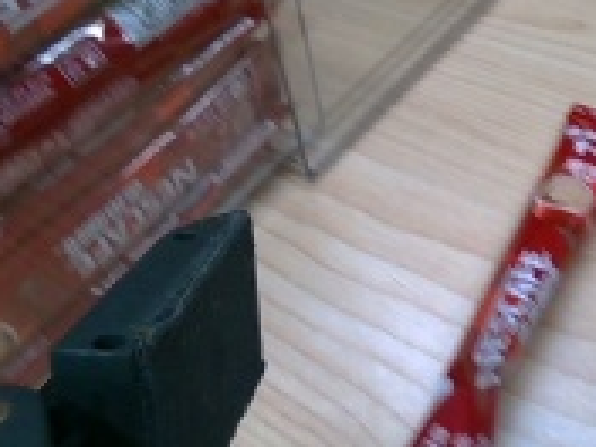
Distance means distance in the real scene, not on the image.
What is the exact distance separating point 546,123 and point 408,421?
0.357 feet

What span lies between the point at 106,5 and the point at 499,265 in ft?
0.362

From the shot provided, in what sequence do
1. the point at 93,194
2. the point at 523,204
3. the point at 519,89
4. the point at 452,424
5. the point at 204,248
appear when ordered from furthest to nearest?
1. the point at 519,89
2. the point at 523,204
3. the point at 93,194
4. the point at 452,424
5. the point at 204,248

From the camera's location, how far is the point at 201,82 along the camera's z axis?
0.615 ft

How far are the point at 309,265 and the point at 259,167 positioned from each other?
0.033 meters

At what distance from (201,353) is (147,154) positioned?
10.6 centimetres

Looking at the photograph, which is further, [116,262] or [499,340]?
[116,262]

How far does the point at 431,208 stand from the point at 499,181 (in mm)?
22

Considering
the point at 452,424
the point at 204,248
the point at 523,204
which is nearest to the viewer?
the point at 204,248

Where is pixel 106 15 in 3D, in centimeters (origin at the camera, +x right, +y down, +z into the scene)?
(-3.8, -4.3, 16.1)

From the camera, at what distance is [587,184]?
20.0cm

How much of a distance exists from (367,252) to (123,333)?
133 millimetres

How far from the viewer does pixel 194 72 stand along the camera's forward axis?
184mm

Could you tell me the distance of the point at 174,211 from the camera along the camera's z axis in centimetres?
19.9

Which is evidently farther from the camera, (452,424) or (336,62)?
(336,62)

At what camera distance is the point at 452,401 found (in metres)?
0.158

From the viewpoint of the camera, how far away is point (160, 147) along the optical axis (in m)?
0.186

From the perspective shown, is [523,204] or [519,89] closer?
[523,204]

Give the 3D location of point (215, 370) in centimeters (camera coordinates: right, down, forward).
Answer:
(-0.9, 1.7, 8.8)

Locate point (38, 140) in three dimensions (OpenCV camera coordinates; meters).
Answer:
(-0.051, -0.017, 0.160)

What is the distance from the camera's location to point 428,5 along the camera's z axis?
0.871 feet

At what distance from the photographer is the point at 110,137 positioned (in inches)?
6.85

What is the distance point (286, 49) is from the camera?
192 mm
